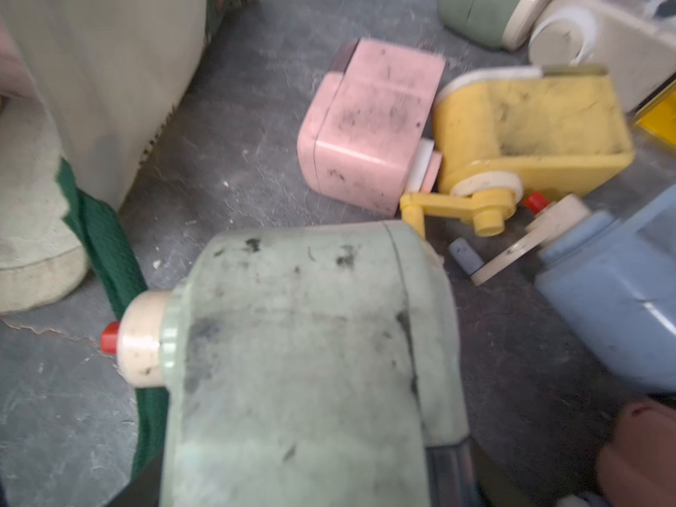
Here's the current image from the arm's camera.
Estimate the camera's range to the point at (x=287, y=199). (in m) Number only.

0.200

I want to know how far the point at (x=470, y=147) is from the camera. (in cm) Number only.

15.6

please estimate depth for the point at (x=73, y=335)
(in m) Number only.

0.174

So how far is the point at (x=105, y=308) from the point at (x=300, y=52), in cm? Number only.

24.3

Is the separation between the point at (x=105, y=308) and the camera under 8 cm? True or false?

False

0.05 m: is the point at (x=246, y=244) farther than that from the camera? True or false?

True

